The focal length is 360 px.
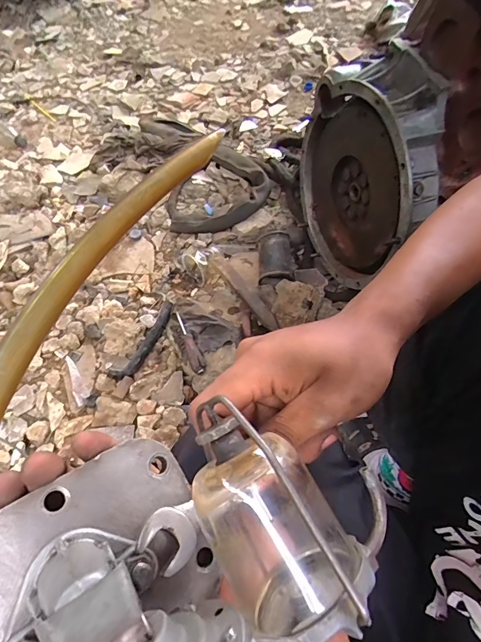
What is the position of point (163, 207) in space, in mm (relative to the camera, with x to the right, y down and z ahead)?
(-219, -321, 1015)

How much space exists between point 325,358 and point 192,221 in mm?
833

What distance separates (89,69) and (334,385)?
64.78 inches

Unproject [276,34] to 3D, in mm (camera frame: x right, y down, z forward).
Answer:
(136, -1081, 1352)

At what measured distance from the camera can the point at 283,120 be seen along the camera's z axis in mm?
1160

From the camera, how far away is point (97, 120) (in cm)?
122.0

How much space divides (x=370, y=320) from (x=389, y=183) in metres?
0.45

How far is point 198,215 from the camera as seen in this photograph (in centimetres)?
96.0

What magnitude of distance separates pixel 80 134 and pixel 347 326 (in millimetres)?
1336

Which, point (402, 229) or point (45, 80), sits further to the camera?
point (45, 80)

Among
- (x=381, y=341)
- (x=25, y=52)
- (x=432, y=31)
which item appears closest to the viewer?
(x=381, y=341)

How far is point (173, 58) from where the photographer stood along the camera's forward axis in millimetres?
1318

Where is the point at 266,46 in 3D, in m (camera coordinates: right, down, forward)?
(0.099, -1.045, 1.364)

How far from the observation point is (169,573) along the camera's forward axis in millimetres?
157

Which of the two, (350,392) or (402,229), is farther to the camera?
(402,229)

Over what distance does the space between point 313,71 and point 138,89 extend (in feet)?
2.05

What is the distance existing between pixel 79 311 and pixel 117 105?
2.660ft

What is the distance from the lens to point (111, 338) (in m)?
0.81

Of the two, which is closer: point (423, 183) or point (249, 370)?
point (249, 370)

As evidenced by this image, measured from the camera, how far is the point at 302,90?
1225 millimetres

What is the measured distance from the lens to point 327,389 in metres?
0.19

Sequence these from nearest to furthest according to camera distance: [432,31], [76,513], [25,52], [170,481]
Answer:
[76,513], [170,481], [432,31], [25,52]

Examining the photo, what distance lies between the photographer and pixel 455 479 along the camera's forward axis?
0.37 m
